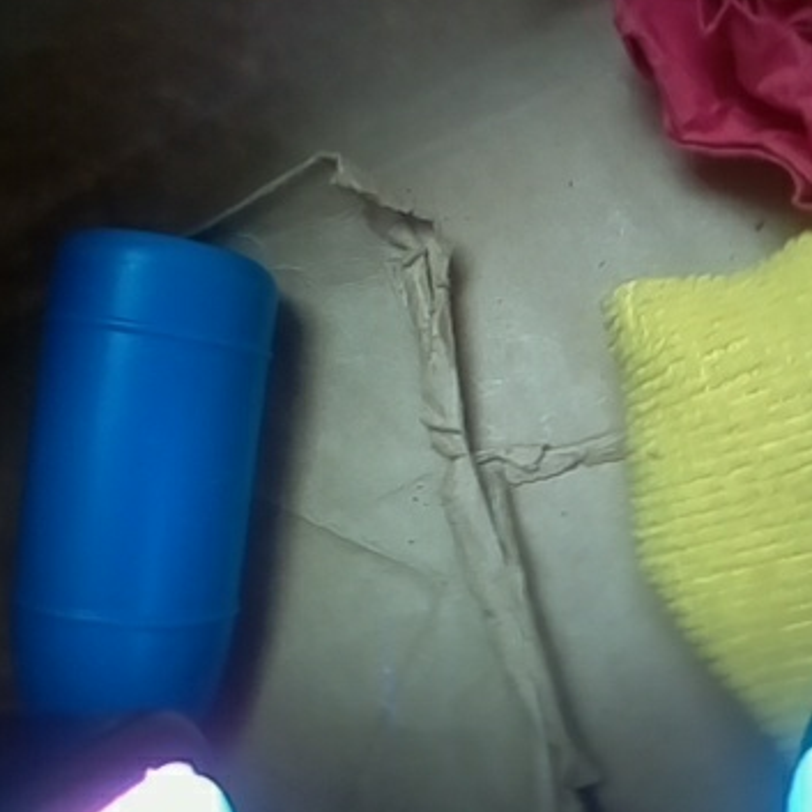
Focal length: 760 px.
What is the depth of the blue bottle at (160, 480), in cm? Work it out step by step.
True size ≈ 3.6 cm
Edge pixels: (29, 464), (252, 492)
Size in the image = √((252 - 29)² + (492 - 464)²) = 225 px
Distance = focal length · true size / size in the image = 760 · 3.6 / 225 = 12.2 cm
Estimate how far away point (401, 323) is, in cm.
13.9
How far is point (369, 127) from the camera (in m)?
0.142
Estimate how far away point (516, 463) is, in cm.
13.3
